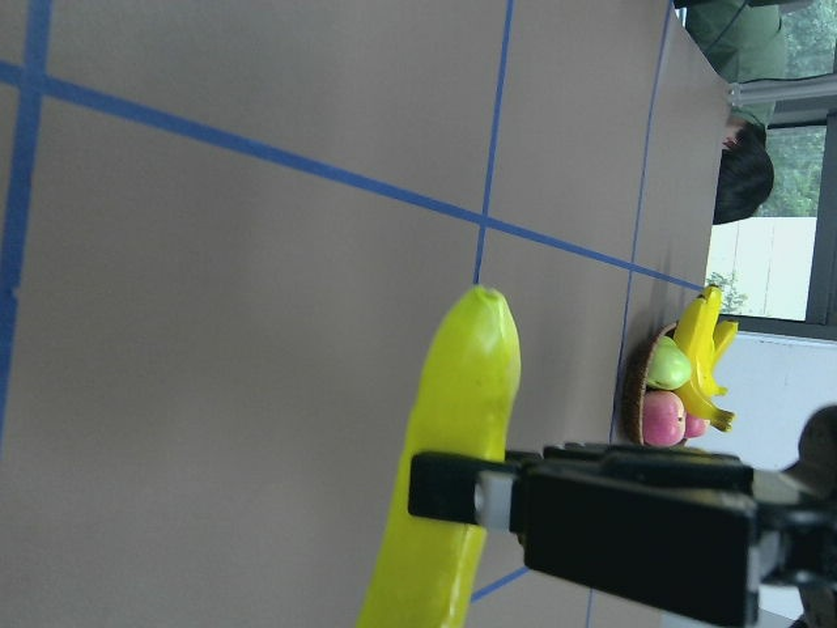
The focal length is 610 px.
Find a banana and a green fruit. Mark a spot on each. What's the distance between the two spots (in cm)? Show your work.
Banana: at (696, 327), depth: about 93.0 cm
Green fruit: at (670, 369), depth: about 88.8 cm
Gap in the image plane: about 8.3 cm
Depth gap = 93.0 - 88.8 = 4.2 cm
Distance = sqrt(gap in the image plane^2 + depth gap^2) = sqrt(8.3^2 + 4.2^2) = 9.3 cm
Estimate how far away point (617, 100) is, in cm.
80.3
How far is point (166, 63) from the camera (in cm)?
33.8
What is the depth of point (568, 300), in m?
0.752
